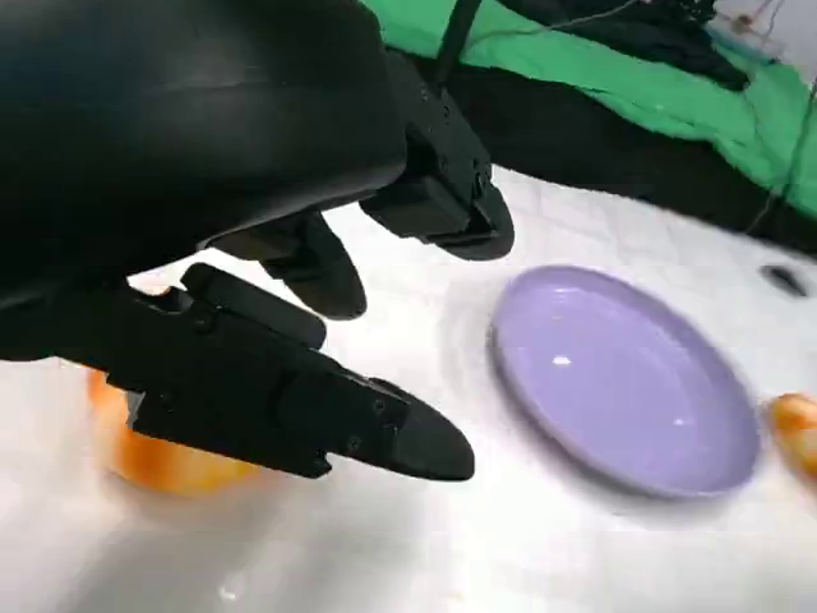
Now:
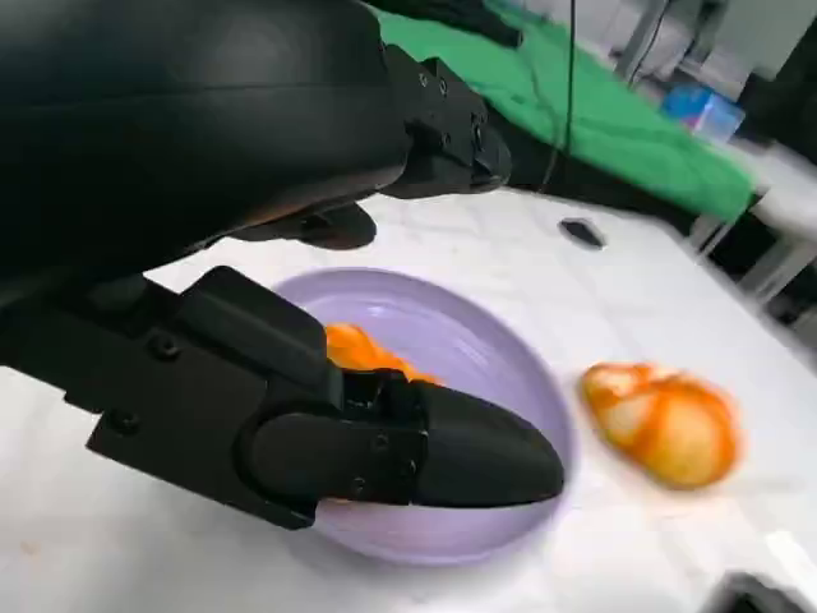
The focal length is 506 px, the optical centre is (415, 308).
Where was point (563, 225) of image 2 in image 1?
[768, 270]
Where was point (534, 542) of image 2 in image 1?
[712, 510]
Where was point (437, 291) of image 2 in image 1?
[648, 299]
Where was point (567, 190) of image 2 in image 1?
[773, 237]
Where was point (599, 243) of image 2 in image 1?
[805, 294]
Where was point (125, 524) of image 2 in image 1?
[426, 402]
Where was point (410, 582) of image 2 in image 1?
[613, 501]
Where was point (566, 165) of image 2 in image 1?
[778, 212]
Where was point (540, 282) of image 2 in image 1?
[736, 315]
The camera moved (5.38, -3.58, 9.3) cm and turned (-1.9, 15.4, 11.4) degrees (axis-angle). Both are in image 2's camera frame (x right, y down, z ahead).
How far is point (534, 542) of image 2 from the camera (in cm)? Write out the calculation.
Same point in image 1: (712, 510)
Lens distortion: small
Corrected for the turn = (712, 510) rotated by (1.9, -15.4, -11.4) degrees = (576, 427)
Parallax in y = 427 - 542 = -115 px
Pixels from centre = 427 - 308 = 119 px
Depth = (focal length × move down - pixels from centre × move ahead) / parallax = (506 × (-3.58) - 119 × 9.3) / (-115) = (-1811.48 - 1106.7) / (-115) = -2918.18 / (-115) = 25.4 cm
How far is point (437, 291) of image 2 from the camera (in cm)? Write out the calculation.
Same point in image 1: (648, 299)
Lens distortion: small
Corrected for the turn = (648, 299) rotated by (1.9, -15.4, -11.4) degrees = (492, 254)
Parallax in x = 492 - 437 = 55 px
Pixels from centre = 492 - 415 = 77 px
Depth = (focal length × move right - pixels from centre × move ahead) / parallax = (506 × 5.38 - 77 × 9.3) / 55 = (2722.28 - 716.1) / 55 = 2006.18 / 55 = 36.5 cm
